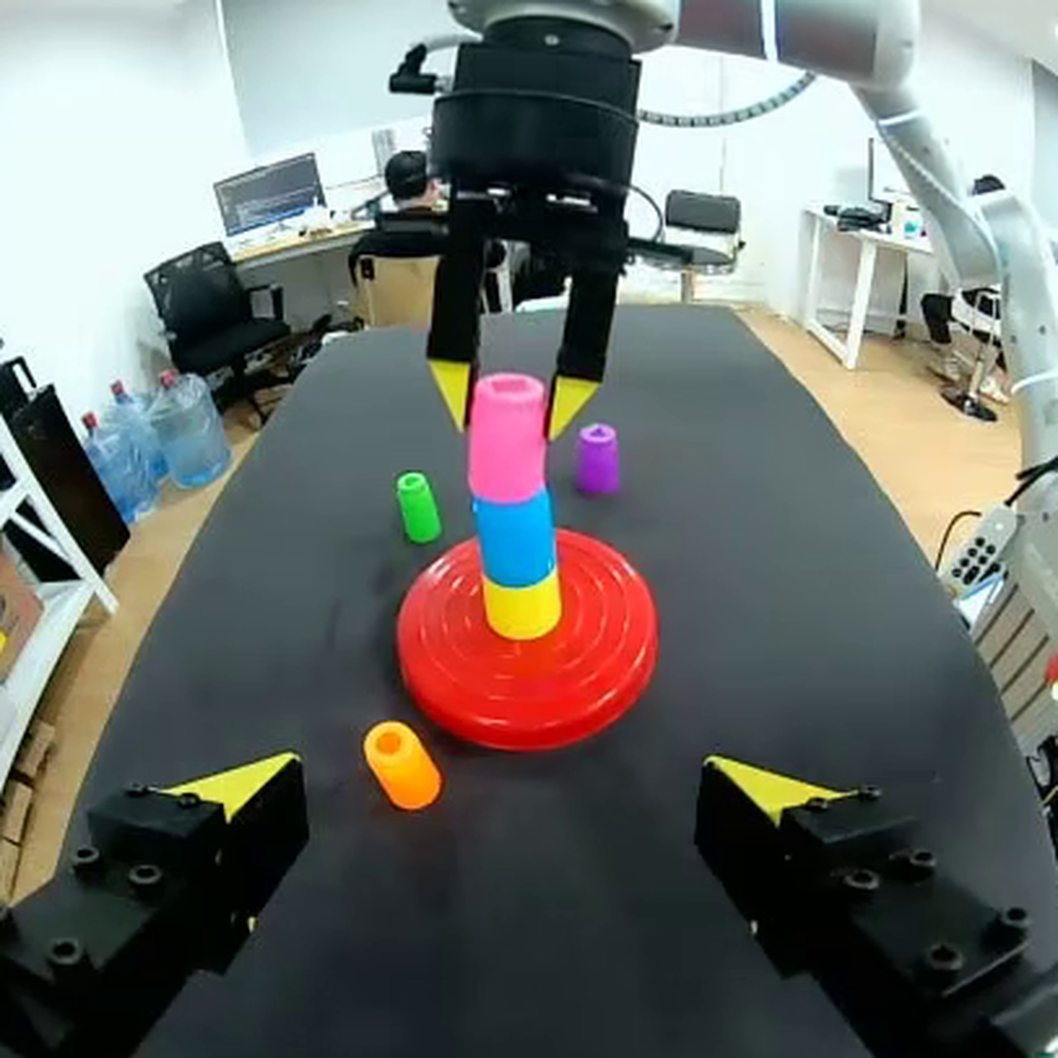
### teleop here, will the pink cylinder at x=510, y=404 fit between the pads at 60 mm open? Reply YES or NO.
YES

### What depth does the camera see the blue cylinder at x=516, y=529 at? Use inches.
11.0 in

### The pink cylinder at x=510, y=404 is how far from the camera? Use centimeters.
23.7 cm

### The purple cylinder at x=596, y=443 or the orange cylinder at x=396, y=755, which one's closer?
the orange cylinder

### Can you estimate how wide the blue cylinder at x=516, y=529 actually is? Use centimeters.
3.9 cm

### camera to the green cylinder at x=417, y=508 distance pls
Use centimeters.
43.0 cm

